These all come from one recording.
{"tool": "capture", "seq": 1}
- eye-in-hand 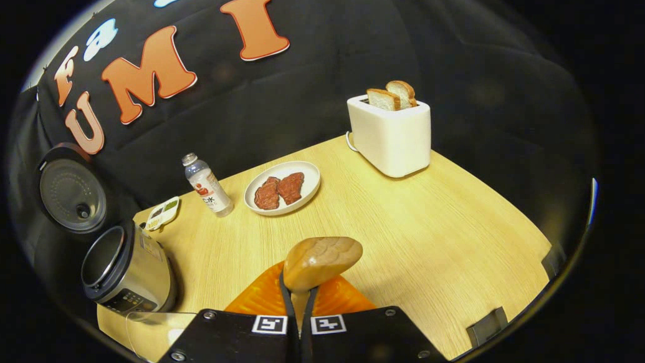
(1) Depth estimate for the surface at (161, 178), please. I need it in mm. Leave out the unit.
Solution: 619
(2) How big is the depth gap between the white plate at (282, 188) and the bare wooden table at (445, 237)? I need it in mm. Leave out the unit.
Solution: 218
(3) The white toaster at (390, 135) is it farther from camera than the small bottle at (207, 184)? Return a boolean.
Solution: False
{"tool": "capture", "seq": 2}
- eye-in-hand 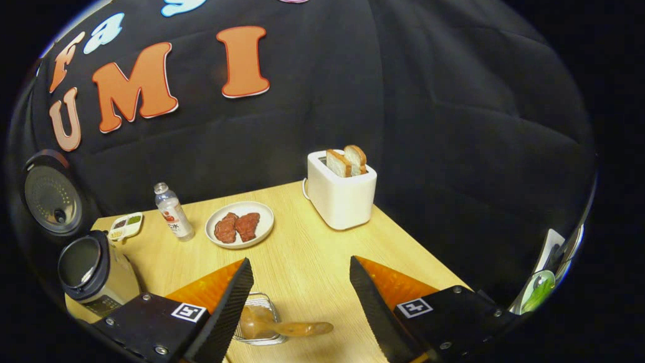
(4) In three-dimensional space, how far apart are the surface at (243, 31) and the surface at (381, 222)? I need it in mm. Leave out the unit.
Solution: 794
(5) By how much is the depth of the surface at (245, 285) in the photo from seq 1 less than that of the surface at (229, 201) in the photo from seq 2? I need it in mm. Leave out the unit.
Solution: 365
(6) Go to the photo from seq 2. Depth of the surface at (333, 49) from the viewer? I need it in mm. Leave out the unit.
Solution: 576
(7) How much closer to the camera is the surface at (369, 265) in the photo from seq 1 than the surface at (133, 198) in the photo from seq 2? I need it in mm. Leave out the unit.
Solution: 271
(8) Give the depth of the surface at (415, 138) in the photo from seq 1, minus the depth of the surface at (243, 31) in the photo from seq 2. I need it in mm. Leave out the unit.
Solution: -87
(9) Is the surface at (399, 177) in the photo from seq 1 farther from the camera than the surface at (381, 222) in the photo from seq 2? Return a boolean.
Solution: False
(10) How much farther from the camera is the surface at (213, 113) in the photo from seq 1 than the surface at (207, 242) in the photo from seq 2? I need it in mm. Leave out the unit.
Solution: 87
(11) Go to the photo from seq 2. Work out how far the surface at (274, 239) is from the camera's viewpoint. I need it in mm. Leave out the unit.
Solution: 480
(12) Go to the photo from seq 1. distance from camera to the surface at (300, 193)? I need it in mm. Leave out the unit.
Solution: 460
